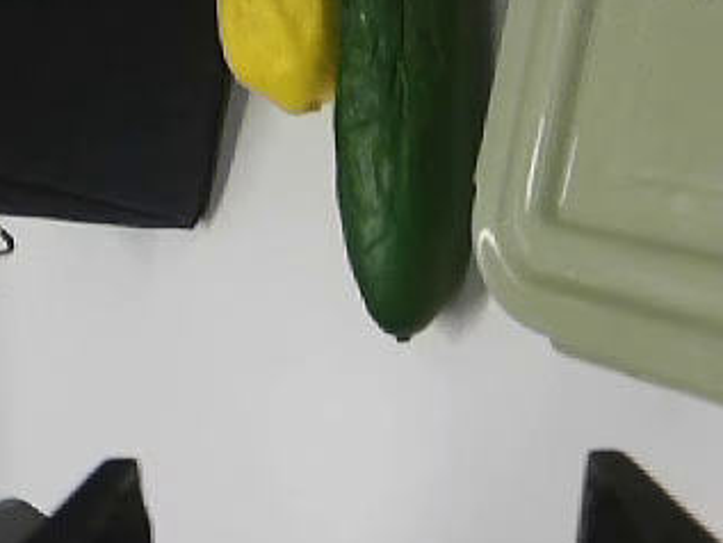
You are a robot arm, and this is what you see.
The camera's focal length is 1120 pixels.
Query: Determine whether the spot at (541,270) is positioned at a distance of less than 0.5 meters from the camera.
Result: yes
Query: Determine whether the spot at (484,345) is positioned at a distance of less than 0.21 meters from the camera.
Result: no
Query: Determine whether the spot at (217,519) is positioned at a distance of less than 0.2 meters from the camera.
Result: no
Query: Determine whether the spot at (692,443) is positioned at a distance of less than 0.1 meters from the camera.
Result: no
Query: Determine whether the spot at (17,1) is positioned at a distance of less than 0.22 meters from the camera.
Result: no
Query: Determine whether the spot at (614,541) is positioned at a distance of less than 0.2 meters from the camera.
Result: yes
